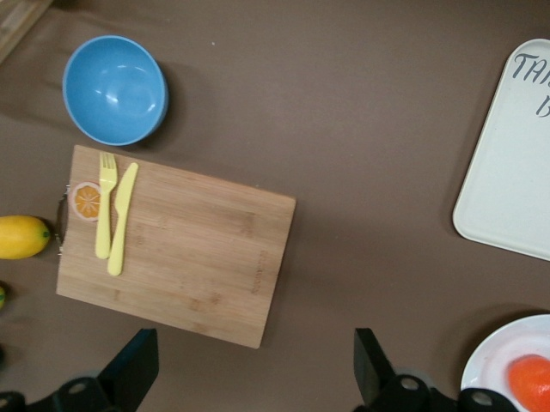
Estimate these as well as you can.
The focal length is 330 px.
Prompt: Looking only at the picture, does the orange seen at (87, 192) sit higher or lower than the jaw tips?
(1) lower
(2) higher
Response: (2)

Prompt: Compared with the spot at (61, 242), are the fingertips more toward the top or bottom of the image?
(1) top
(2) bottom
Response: (2)

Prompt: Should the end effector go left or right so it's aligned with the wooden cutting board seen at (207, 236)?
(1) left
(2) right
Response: (1)

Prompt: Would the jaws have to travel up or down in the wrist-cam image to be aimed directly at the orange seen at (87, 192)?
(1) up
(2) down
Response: (1)

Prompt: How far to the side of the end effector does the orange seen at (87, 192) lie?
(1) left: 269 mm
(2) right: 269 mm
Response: (1)

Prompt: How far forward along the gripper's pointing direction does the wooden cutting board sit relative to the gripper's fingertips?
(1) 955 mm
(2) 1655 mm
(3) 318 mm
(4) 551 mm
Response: (3)

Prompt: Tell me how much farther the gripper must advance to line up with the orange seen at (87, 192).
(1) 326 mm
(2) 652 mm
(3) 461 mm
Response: (1)

